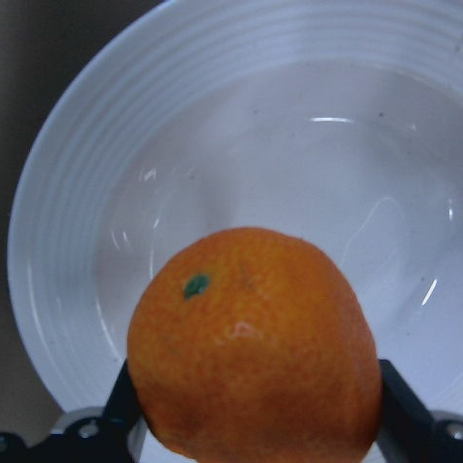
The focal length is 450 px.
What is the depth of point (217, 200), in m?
0.173
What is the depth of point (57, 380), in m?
0.176
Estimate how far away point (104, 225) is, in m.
0.163
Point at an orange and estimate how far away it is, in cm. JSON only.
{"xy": [253, 364], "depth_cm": 11.5}
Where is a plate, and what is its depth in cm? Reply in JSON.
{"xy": [347, 125], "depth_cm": 15.7}
